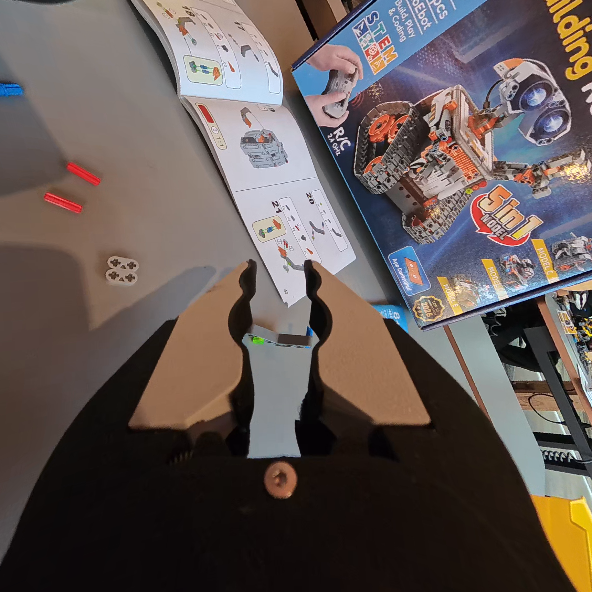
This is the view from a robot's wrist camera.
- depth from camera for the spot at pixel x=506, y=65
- 23.6 centimetres.
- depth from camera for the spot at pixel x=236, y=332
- 9.8 centimetres.
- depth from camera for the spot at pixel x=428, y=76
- 25.3 centimetres.
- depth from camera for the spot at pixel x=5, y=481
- 10.9 centimetres.
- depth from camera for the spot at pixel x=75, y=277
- 14.0 centimetres.
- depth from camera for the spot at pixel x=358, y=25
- 25.5 centimetres.
